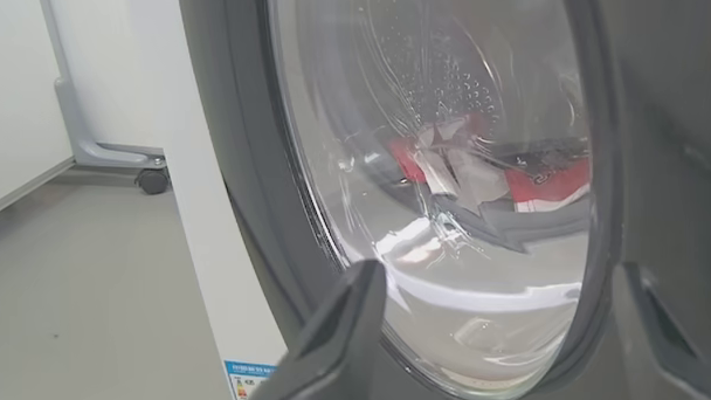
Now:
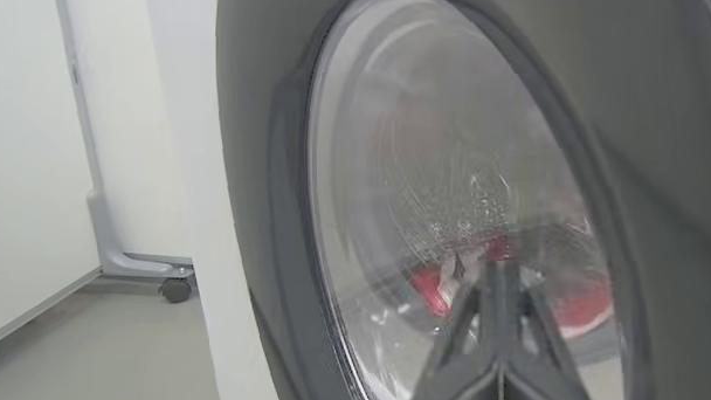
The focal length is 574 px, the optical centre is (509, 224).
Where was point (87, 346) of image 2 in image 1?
[64, 235]
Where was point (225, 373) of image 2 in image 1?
[196, 243]
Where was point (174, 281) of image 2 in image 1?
[150, 172]
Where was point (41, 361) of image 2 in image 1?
[19, 249]
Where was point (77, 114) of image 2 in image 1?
out of view
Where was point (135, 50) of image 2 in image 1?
out of view
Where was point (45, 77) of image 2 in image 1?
out of view
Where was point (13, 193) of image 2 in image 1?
out of view
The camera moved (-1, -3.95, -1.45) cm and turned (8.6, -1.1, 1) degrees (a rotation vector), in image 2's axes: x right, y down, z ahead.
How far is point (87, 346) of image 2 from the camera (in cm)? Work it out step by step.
In image 1: (64, 235)
Lens distortion: too large to triangulate
Estimated depth ~ 102.5 cm
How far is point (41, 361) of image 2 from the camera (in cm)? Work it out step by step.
In image 1: (19, 249)
Lens distortion: too large to triangulate
Estimated depth ~ 98.0 cm
